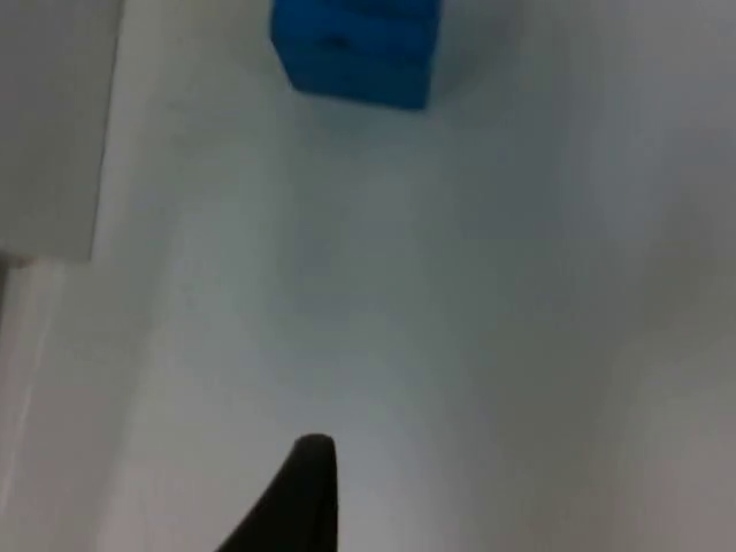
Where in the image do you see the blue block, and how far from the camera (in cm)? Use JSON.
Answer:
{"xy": [358, 48], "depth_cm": 22.5}

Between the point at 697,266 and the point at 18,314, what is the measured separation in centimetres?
25.6

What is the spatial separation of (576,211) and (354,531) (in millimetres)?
145

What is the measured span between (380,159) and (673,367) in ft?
0.436

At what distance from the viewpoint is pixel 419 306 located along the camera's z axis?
264 mm

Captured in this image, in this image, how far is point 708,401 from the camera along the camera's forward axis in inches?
10.09

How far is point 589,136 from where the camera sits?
265mm

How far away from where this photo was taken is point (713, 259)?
25.9 centimetres

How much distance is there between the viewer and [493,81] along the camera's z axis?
268 mm

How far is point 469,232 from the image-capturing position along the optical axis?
10.42 inches

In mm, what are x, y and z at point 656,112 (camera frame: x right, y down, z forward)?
(108, -69, 264)

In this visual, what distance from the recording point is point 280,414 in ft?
0.866

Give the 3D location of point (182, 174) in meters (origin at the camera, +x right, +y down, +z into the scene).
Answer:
(-0.071, -0.047, 0.272)

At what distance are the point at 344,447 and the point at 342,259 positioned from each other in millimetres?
71

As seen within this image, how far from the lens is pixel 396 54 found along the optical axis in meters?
0.224
